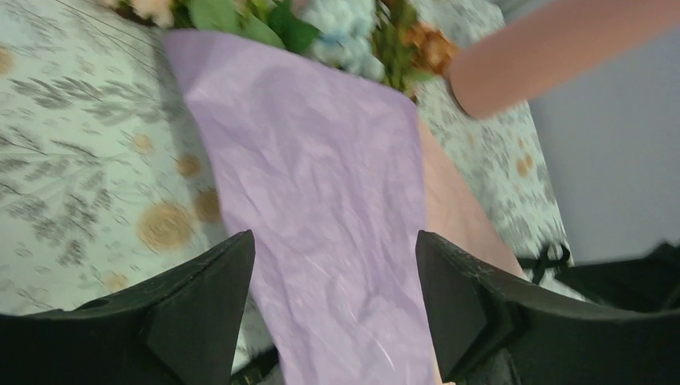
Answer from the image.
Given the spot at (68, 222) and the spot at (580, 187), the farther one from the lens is the spot at (580, 187).
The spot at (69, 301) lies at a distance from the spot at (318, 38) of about twenty-eight centimetres.
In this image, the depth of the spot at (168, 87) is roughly twenty-nine centimetres.
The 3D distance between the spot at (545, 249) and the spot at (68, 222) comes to sixty-nine centimetres.
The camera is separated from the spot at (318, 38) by thirty-two centimetres.
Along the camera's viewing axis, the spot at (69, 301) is twenty-three centimetres out.
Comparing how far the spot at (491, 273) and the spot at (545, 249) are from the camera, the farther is the spot at (545, 249).
